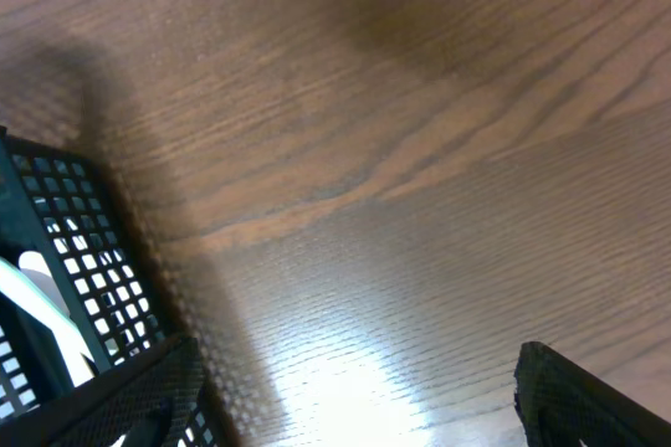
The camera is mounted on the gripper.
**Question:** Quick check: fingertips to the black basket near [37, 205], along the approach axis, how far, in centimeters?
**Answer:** Around 12 centimeters

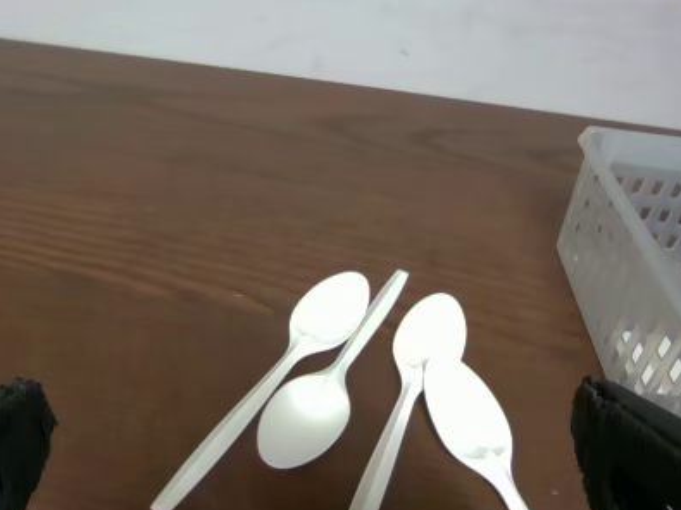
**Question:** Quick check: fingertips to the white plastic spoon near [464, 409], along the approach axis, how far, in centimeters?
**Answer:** Around 14 centimeters

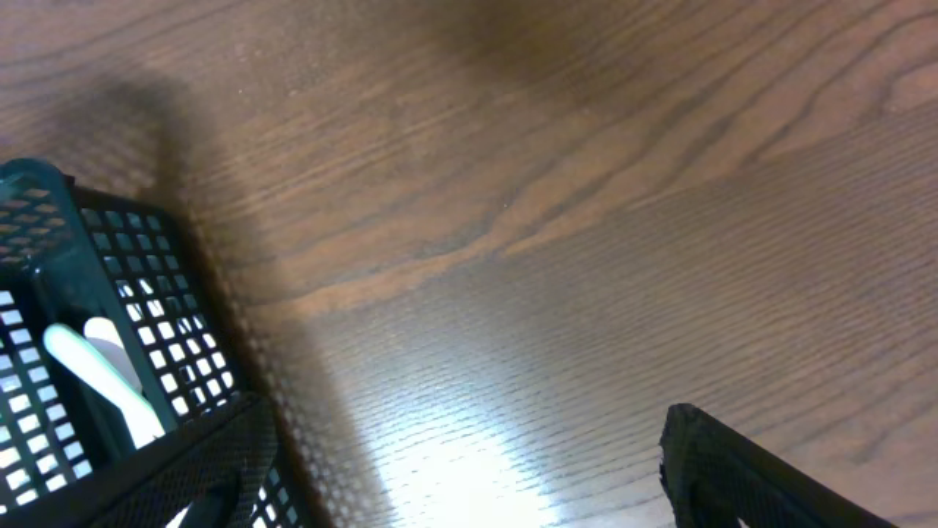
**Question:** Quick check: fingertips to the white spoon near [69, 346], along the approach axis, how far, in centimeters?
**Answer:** Around 16 centimeters

